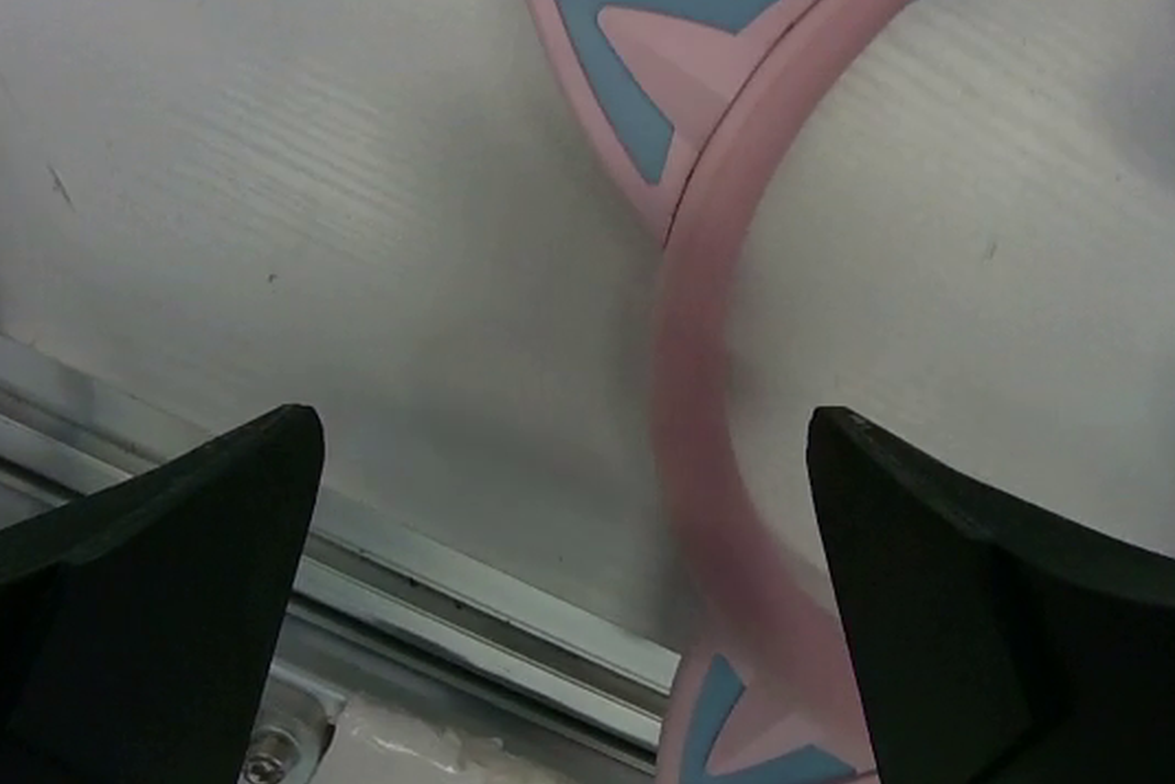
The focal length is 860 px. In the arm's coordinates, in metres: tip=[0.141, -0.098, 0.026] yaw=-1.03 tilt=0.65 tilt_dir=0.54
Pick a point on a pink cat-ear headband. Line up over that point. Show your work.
Pink cat-ear headband: at (692, 49)
Where the gripper would land: (567, 368)
Gap right in the picture ≈ 0.022 m
Gap up in the picture ≈ 0.062 m
Picture right, in the arm's axes = (cos(yaw), sin(yaw)) = (cos(-1.03), sin(-1.03)) = (0.515, -0.857)
Picture up, in the arm's axes = (-sin(yaw), cos(yaw)) = (0.857, 0.515)
Move = gap right × picture right + gap up × picture up = 0.022 × (0.515, -0.857) + 0.062 × (0.857, 0.515) = (0.064, 0.013) m
Target = tip + move = (0.141, -0.098) + (0.064, 0.013) = (0.205, -0.085) m
Length of the move = √(0.064² + 0.013²) = 0.065 m
Lined up already (within 0.02 m)? 0.065 ≥ 0.02, so no
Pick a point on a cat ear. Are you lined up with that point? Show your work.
Cat ear: at (655, 27)
Where the gripper would land: (567, 368)
Gap right in the picture ≈ 0.016 m
Gap up in the picture ≈ 0.066 m
Picture right, in the arm's axes = (cos(yaw), sin(yaw)) = (cos(-1.03), sin(-1.03)) = (0.515, -0.857)
Picture up, in the arm's axes = (-sin(yaw), cos(yaw)) = (0.857, 0.515)
Move = gap right × picture right + gap up × picture up = 0.016 × (0.515, -0.857) + 0.066 × (0.857, 0.515) = (0.065, 0.020) m
Target = tip + move = (0.141, -0.098) + (0.065, 0.020) = (0.206, -0.078) m
Length of the move = √(0.065² + 0.020²) = 0.068 m
Lined up (within 0.02 m)? 0.068 ≥ 0.02, so no
